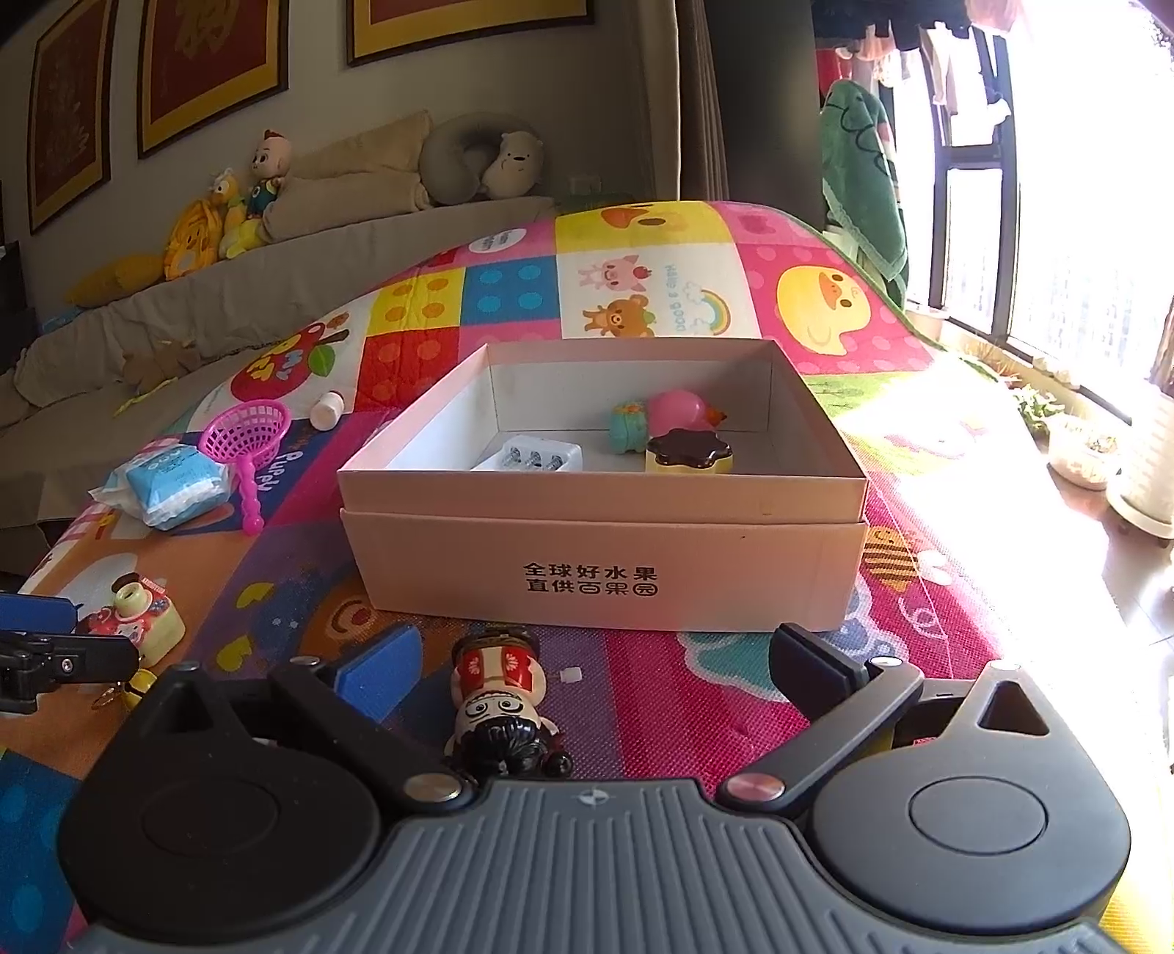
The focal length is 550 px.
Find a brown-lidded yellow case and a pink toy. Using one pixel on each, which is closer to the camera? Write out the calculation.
Brown-lidded yellow case: pixel (690, 452), depth: about 25.1 cm
Pink toy: pixel (679, 412), depth: about 33.1 cm
Compare the depths: 25.1 < 33.1
Answer: brown-lidded yellow case
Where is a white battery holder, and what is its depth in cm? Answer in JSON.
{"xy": [533, 456], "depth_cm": 32.8}
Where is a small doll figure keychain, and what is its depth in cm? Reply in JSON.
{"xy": [503, 705], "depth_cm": 15.0}
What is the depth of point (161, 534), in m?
0.298
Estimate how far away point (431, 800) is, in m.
0.053
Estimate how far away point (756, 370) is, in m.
0.347
